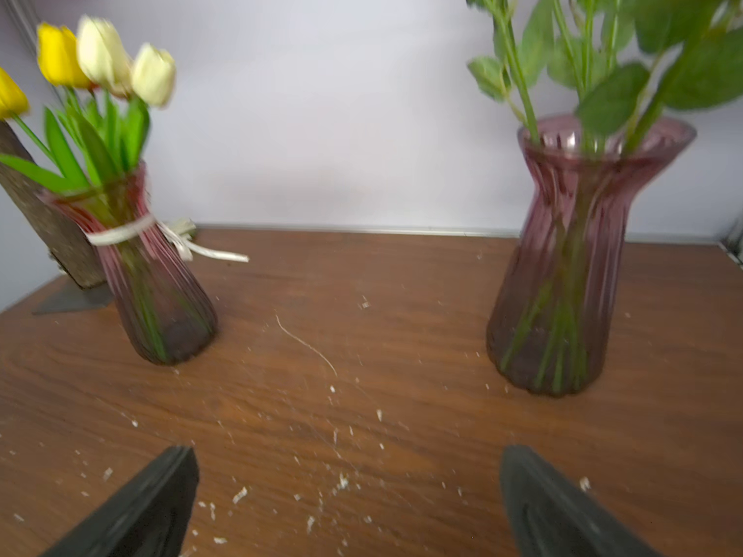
- Could you tell me how far to the left or right the cream tulip at pixel column 153, row 70 is from the fingers? Roughly is fine.
- 7 inches to the left
- how far the ribbed purple vase at pixel column 551, row 314 from gripper fingers
Roughly is fine.
- 10 inches
- Would a 5 inches advance of the TCP along its approach vector fall short of the cream tulip at pixel column 153, row 70? Return a boolean.
- true
- Up or down from the gripper's aim in the wrist cam: how far to the cream tulip at pixel column 153, row 70? Roughly is fine.
- 4 inches up
